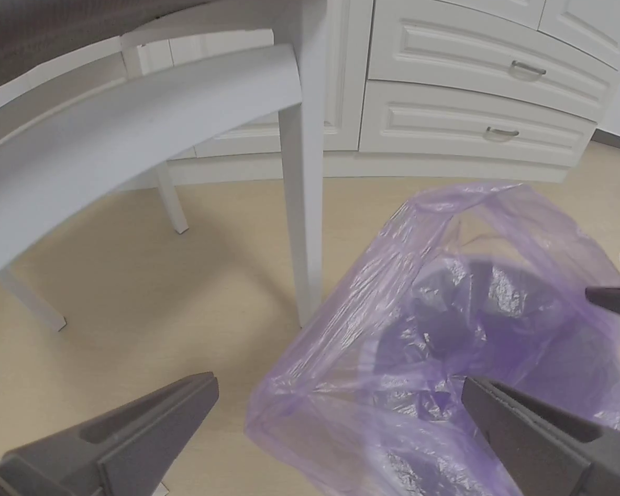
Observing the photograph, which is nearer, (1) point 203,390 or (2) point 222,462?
(1) point 203,390

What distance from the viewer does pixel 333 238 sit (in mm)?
569

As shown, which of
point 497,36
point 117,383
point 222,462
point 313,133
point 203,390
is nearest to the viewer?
point 203,390

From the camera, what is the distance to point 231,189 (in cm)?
68.7

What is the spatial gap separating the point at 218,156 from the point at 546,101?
0.890 m

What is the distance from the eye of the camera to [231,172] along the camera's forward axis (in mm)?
688

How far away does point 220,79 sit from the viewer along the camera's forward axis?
0.118 meters

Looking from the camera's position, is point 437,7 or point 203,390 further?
point 437,7

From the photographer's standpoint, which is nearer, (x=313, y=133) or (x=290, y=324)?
(x=313, y=133)

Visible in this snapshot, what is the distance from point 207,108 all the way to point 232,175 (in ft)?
1.997

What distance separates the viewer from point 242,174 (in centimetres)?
69.4

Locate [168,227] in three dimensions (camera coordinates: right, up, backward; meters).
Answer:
(-0.330, 0.047, -0.597)

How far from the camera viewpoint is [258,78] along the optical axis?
13.4 centimetres

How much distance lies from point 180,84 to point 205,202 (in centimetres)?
58.9

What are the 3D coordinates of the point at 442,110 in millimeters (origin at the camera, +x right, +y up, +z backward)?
(315, 334, -561)

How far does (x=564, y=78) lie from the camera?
45.1cm

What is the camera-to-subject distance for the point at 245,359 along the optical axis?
0.398 metres

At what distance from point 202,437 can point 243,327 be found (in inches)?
7.08

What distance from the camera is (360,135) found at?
617mm

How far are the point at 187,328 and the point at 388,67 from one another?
2.094 feet

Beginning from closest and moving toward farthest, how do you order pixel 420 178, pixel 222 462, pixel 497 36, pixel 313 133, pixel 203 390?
pixel 203 390, pixel 313 133, pixel 222 462, pixel 497 36, pixel 420 178

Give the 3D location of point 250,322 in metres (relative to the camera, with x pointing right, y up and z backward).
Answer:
(-0.101, -0.124, -0.441)

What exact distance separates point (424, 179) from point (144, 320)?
75.4cm
